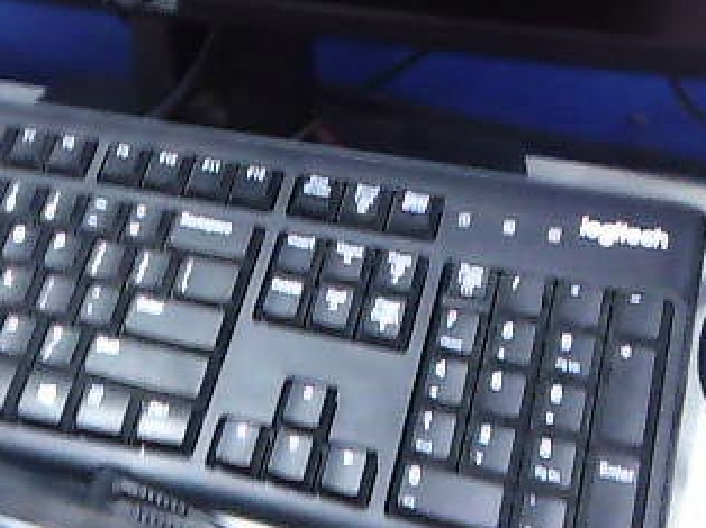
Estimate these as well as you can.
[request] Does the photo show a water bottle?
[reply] No
[request] What distance separates the separate keyboard located at (172, 317) from the camera? Use m.
[reply] Approximately 0.38 m
